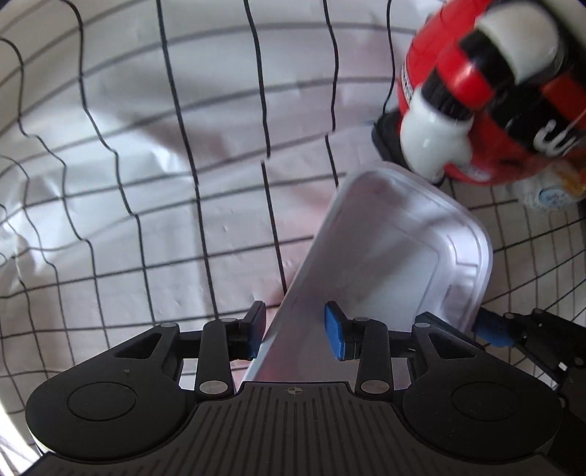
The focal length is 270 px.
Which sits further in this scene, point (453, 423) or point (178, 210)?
point (178, 210)

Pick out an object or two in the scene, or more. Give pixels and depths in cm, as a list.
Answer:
- red bottle (494,92): 6.1 cm
- black grid (147,183): 14.3 cm
- white rectangular plastic tray (399,249): 17.7 cm

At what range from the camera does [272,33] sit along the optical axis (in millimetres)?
117

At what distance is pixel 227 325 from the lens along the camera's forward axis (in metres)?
0.097

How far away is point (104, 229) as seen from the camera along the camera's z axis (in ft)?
0.521

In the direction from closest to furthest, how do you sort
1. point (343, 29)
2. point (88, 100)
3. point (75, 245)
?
point (88, 100) → point (343, 29) → point (75, 245)

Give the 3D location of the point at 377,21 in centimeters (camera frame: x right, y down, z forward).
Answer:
(5.4, -14.4, 12.9)

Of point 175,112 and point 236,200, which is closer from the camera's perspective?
point 175,112

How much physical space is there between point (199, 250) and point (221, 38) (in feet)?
0.424

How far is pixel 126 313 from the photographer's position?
16.5 cm

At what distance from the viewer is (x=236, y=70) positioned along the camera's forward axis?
4.82 inches

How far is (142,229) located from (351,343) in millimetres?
154

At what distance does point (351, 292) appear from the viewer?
17.1 cm

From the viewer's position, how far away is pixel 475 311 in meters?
0.147

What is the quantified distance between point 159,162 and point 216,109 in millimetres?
43

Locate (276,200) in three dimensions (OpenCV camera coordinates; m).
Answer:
(-0.012, -0.027, 0.178)

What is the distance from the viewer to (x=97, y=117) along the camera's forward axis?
0.103 metres

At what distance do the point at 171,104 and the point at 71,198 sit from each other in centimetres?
9.2
